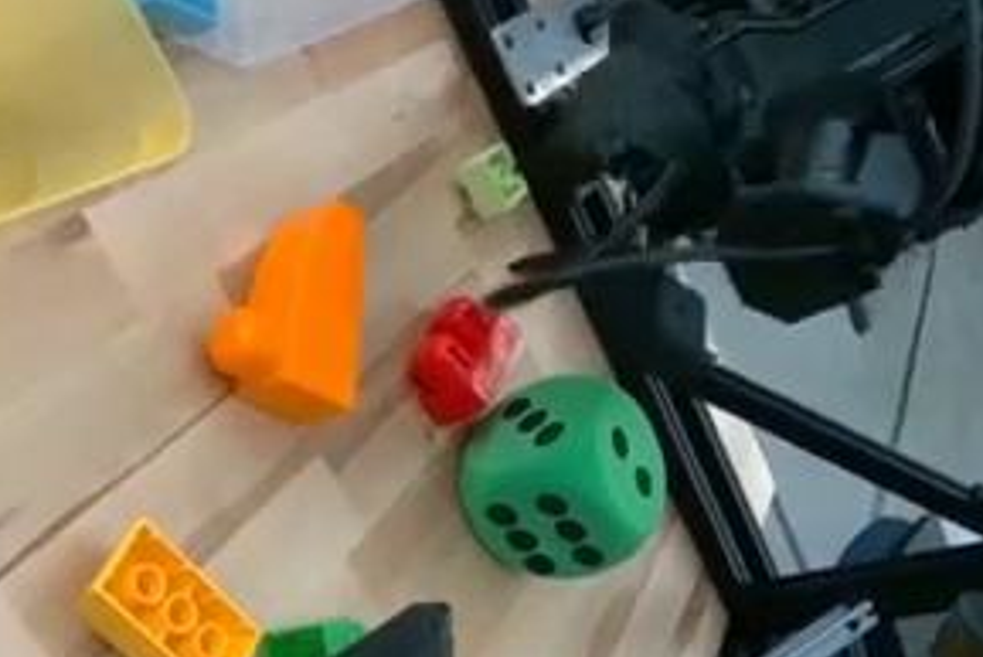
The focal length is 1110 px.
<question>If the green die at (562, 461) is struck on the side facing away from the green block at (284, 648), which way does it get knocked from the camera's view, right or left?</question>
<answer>left</answer>
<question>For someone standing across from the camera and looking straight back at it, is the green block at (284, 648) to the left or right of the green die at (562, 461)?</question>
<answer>right</answer>
